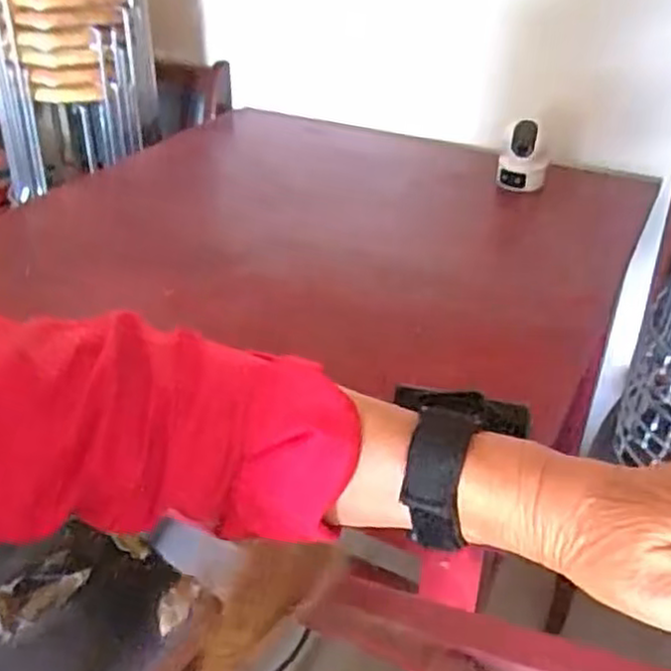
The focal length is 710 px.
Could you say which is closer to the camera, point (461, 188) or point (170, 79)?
point (461, 188)

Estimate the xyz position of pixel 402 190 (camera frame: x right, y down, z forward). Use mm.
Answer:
(136, -296, 1454)

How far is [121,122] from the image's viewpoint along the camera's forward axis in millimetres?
1514

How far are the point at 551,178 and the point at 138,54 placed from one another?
891mm

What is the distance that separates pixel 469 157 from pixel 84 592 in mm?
1029

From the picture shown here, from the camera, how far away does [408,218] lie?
1.46 metres

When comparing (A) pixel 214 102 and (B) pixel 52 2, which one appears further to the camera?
(A) pixel 214 102

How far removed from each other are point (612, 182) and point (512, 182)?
17.4cm

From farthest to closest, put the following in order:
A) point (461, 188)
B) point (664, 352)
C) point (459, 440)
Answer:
point (461, 188)
point (664, 352)
point (459, 440)

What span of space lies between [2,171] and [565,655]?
1788 mm

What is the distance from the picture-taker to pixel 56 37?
1391 mm

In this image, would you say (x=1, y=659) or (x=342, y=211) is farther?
(x=342, y=211)

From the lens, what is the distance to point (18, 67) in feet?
4.67

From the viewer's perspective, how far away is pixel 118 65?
1.46 meters

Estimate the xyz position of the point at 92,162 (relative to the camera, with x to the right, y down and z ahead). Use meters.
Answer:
(-0.554, -0.395, 1.630)

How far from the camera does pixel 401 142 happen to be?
4.779 ft

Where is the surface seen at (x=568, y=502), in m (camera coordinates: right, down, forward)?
(0.087, 0.063, 0.268)

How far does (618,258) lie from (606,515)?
3.651ft

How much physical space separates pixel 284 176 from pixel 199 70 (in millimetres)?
378

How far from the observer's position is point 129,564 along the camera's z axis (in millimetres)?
1007

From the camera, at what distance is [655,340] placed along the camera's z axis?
1112mm

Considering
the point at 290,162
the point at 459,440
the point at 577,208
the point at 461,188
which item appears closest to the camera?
the point at 459,440

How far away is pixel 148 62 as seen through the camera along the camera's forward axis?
153.5 centimetres
